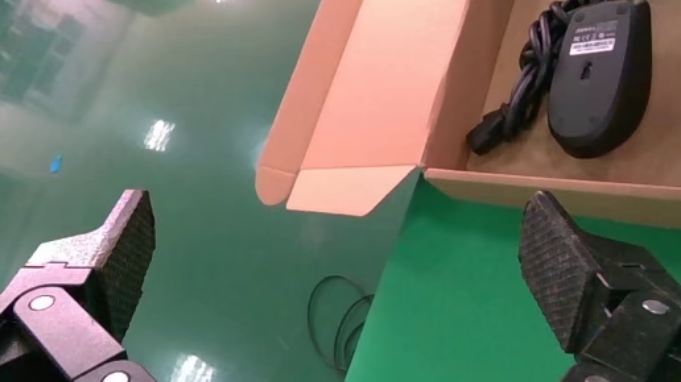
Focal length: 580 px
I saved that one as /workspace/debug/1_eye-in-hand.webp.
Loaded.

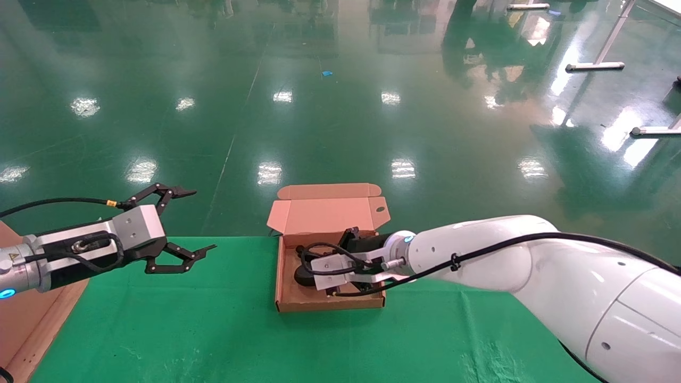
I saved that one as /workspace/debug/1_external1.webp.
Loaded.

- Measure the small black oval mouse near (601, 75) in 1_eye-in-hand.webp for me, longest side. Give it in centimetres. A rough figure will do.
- About 10 centimeters.
